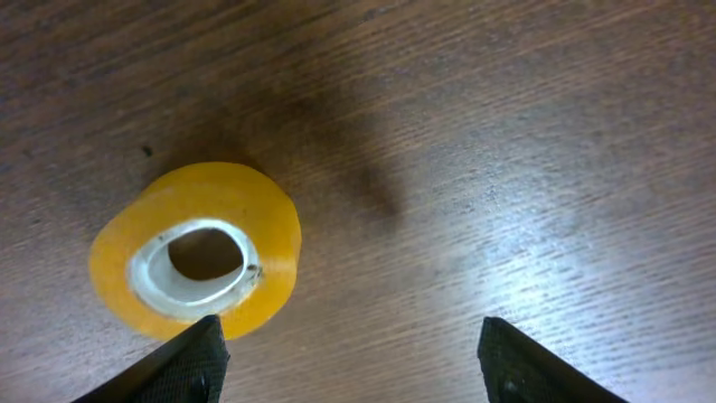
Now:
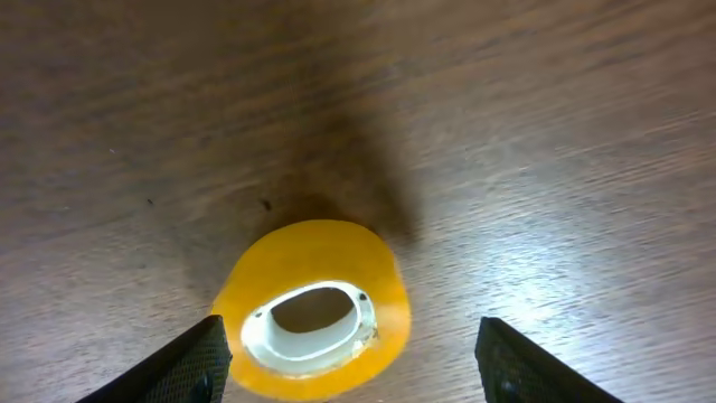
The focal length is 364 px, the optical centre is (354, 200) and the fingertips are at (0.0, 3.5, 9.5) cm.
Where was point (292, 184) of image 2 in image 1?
[170, 125]
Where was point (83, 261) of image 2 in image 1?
out of view
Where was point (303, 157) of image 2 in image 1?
[174, 94]
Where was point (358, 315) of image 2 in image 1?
[244, 258]
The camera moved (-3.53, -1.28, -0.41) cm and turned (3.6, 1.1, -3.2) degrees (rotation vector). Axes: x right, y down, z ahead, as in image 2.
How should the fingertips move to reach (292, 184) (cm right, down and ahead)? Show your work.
Match in image 1: (170, 125)
Lens distortion: small
Without the rotation = (170, 125) rotated by (-3.6, -1.1, 3.2) degrees = (167, 138)
Disparity in x = 167 - 292 = -125 px
Pixels from centre = 167 - 354 = -187 px
Depth = (focal length × move right - pixels from centre × move ahead) / disparity = (364 × (-3.53) - (-187) × (-0.41)) / (-125) = (-1284.92 - 76.67) / (-125) = -1361.59 / (-125) = 10.9 cm
Right of the camera = (x - centre x) × depth / focal length = (292 - 354) × 10.9 / 364 = -1.9 cm
Down from the camera = (y - centre y) × depth / focal length = (184 - 200) × 10.9 / 364 = -0.5 cm
From the fingertips = (right, down, depth) - fingertips = (-1.9, -0.5, 10.9) - (0.0, 3.5, 9.5) = (-1.9, -4.0, 1.4) cm
Would the fingertips close on that exact spot? no
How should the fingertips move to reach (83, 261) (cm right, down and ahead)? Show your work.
Match in image 1: out of view, so can't triangulate
Estimated depth ≈ 11.3 cm
Right of the camera = (x - centre x) × depth / focal length = (83 - 354) × 11.3 / 364 = -8.4 cm
Down from the camera = (y - centre y) × depth / focal length = (261 - 200) × 11.3 / 364 = 1.9 cm
From the fingertips = (right, down, depth) - fingertips = (-8.4, 1.9, 11.3) - (0.0, 3.5, 9.5) = (-8.4, -1.6, 1.8) cm
Would the fingertips close on that exact spot? no
